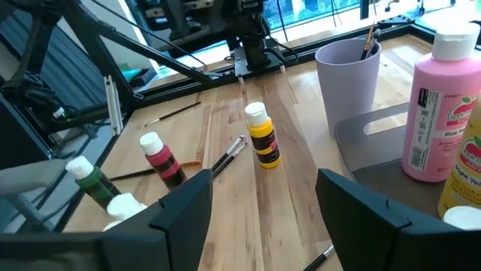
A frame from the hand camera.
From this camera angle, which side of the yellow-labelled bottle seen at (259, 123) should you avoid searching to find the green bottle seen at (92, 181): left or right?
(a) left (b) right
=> (b)
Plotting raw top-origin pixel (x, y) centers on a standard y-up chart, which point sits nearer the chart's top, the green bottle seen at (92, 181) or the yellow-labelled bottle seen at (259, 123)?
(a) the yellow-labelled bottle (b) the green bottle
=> (b)
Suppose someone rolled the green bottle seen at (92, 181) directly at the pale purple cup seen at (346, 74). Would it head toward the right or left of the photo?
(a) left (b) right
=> (b)
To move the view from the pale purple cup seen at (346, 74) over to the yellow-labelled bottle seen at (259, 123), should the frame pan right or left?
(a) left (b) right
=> (a)
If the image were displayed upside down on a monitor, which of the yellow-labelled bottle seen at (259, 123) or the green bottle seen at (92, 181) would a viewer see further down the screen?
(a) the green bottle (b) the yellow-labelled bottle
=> (b)
